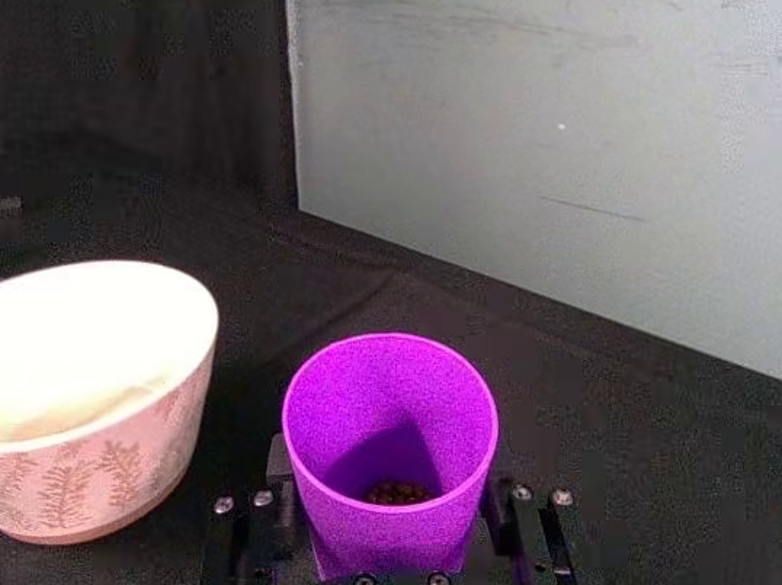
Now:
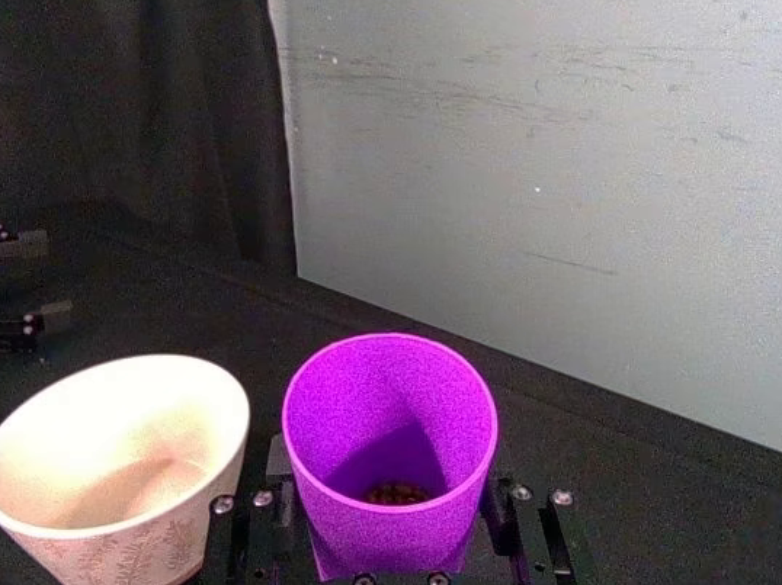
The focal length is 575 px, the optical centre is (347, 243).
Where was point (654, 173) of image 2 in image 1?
[697, 106]
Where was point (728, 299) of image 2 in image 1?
[772, 250]
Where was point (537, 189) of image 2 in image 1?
[561, 126]
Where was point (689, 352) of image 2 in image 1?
[721, 308]
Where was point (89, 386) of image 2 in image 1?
[33, 293]
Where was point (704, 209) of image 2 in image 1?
[751, 147]
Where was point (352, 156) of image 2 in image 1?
[360, 91]
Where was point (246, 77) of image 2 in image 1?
[248, 1]
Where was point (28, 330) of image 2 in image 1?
out of view
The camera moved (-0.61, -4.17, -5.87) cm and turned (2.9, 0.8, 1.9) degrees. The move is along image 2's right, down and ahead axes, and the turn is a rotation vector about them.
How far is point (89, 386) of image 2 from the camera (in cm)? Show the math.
Same point in image 1: (33, 293)
Lens distortion: small
With the camera's turn undone = (33, 293) rotated by (-2.9, -0.8, -1.9) degrees = (23, 334)
Disparity in x = 23 - 89 = -66 px
Pixels from centre = 23 - 347 = -324 px
Depth = (focal length * move right - pixels from centre * move ahead) / disparity = (575 * (-0.61) - (-324) * (-5.87)) / (-66) = (-350.75 - 1901.88) / (-66) = -2252.63 / (-66) = 34.1 cm
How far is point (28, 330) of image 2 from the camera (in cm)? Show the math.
Same point in image 1: out of view, so can't triangulate
Depth: about 35.2 cm
